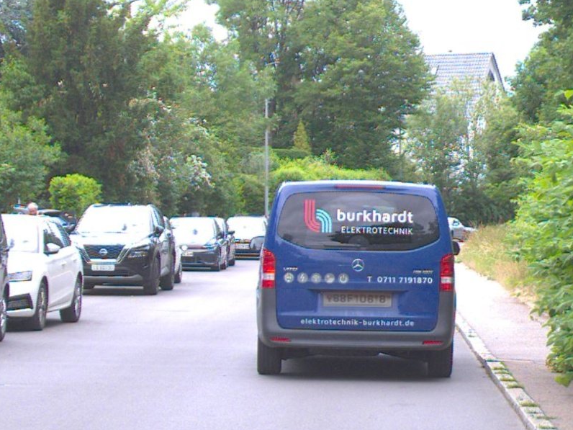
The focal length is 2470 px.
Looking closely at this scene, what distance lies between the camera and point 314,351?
22.4 meters

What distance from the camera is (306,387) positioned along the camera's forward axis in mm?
22132

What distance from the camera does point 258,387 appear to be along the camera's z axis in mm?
22069

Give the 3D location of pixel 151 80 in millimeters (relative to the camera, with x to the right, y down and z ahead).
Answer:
(-3815, -3782, 70090)

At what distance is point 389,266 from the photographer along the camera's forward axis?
72.7 feet

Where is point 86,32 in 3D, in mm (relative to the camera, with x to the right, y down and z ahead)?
(-5601, -5055, 69459)

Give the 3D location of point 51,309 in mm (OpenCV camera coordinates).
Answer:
(-2947, 1175, 31139)

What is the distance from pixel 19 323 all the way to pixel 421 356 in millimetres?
7292

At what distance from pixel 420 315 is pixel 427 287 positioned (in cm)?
26

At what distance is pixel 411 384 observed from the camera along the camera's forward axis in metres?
22.7

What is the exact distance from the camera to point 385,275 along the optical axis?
22.2 metres

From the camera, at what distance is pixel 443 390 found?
21809 mm

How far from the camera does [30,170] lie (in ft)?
168

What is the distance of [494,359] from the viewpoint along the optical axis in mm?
27247
